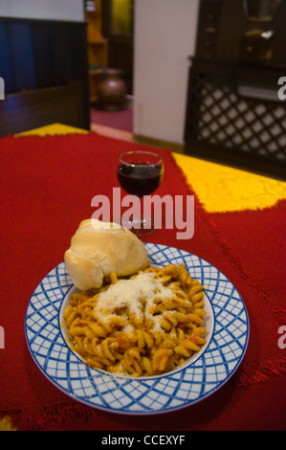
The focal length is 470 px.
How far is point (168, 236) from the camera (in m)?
0.830
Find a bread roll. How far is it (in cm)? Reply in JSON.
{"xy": [103, 254], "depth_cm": 63.5}
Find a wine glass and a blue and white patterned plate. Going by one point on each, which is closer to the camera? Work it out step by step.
Wine glass: at (140, 184), depth ≈ 82.7 cm
Blue and white patterned plate: at (128, 387), depth ≈ 52.3 cm
Comparison: 52.3 < 82.7
Closer: blue and white patterned plate
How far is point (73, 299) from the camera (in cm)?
62.9
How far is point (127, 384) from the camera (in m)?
0.526
